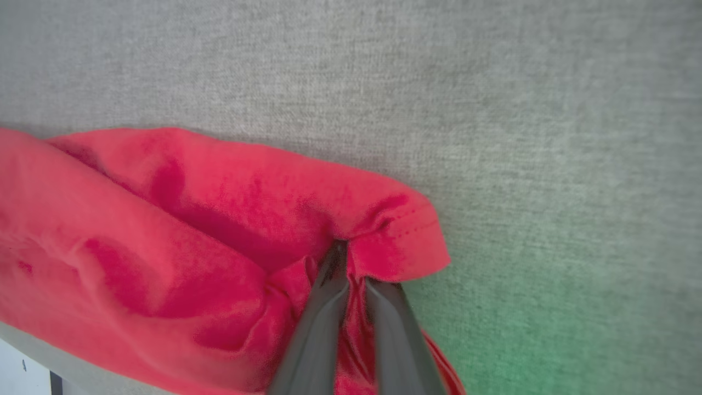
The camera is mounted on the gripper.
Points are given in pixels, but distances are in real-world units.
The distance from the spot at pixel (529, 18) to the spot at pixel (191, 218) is 130mm.
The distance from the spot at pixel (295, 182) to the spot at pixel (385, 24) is 57mm.
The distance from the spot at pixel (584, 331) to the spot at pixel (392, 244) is 59mm.
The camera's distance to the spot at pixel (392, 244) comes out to 78mm.
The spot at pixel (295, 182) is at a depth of 87mm.
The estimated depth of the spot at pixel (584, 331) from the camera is 74mm.
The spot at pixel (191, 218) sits 106mm from the camera.
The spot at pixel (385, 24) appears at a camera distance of 83mm.
